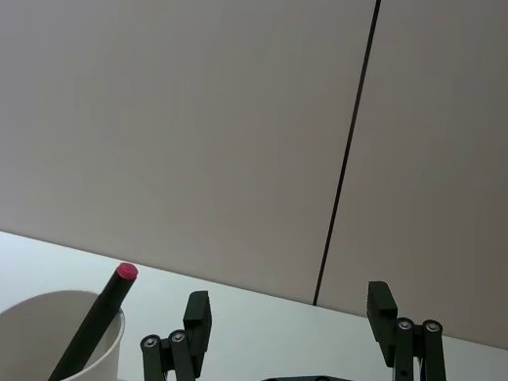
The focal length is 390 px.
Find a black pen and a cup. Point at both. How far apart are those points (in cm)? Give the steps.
Black pen: at (105, 307), depth ≈ 25.6 cm
Cup: at (19, 348), depth ≈ 26.2 cm
Difference in the image plane ≈ 7.0 cm
Depth difference = 26.2 - 25.6 = 0.6 cm
Distance = √(difference in the image plane² + depth difference²) = √(7.0² + 0.6²) = 7.0 cm
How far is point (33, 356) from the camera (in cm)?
27.2
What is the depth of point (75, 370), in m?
0.256
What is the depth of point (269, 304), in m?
0.446
